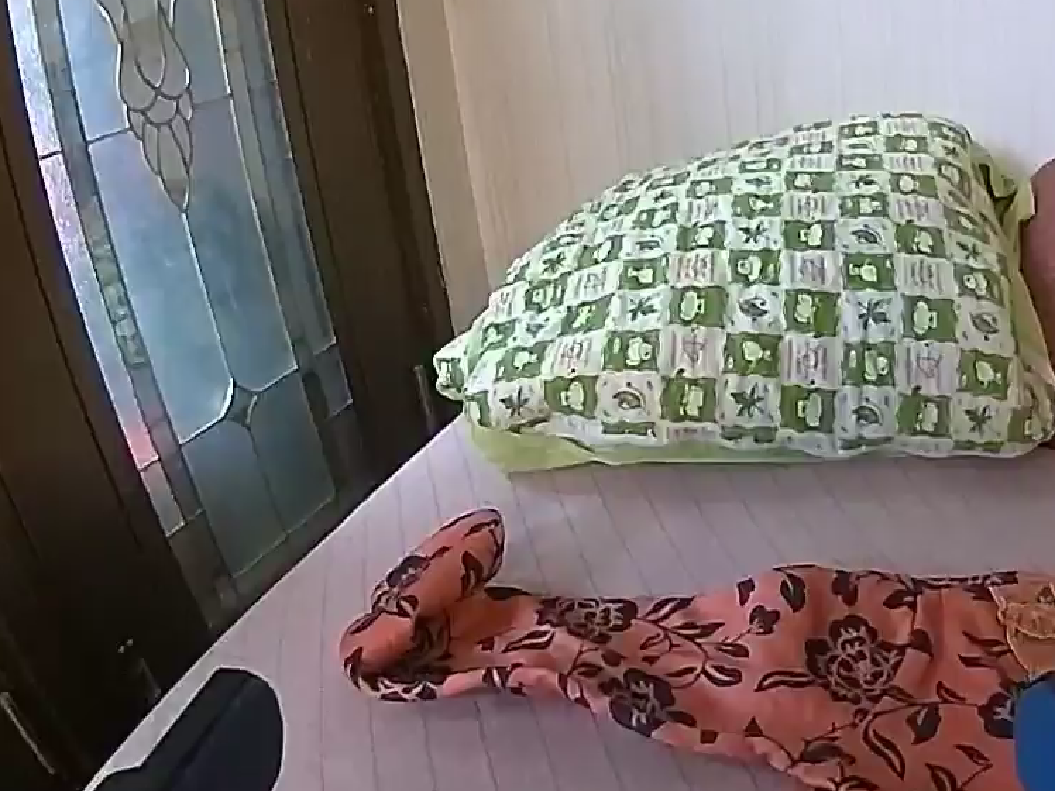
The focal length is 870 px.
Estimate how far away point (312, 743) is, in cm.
51.5
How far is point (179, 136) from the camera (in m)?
0.872
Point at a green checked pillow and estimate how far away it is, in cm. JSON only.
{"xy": [814, 288], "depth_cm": 70.9}
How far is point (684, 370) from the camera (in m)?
0.706
